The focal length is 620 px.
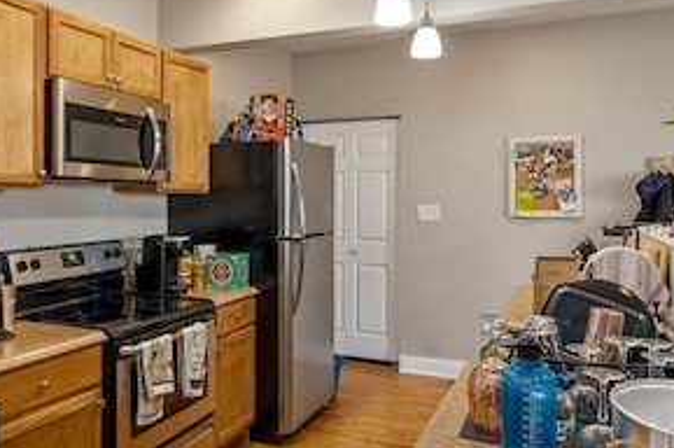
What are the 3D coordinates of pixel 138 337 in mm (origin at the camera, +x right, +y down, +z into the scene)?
(-780, 436, 2358)

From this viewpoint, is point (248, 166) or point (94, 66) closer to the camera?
point (94, 66)

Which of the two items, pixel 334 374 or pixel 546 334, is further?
pixel 334 374

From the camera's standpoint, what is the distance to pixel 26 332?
2.16 meters

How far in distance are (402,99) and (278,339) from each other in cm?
227

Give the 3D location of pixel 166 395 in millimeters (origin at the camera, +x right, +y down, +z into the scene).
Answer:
(-710, 700, 2511)

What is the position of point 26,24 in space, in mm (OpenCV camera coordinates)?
(-1216, -780, 2281)

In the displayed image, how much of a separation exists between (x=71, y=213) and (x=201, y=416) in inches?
45.9

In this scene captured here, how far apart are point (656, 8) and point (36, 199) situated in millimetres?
3938

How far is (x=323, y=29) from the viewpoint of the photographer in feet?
10.2

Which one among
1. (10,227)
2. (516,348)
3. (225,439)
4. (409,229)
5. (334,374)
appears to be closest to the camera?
(516,348)

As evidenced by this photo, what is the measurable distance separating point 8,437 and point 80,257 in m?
1.20

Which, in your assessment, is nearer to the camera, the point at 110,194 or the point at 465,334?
the point at 110,194

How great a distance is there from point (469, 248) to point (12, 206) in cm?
317

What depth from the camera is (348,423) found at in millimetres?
3787

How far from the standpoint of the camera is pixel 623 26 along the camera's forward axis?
424cm

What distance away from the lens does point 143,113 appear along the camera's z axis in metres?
2.84

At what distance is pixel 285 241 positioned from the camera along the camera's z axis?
11.1ft

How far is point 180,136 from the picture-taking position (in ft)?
10.6

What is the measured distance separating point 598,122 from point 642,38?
1.96 feet

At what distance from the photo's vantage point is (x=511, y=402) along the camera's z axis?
114 cm

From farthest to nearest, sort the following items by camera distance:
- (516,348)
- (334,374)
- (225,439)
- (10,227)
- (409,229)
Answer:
(409,229)
(334,374)
(225,439)
(10,227)
(516,348)

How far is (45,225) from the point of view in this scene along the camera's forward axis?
2.78m
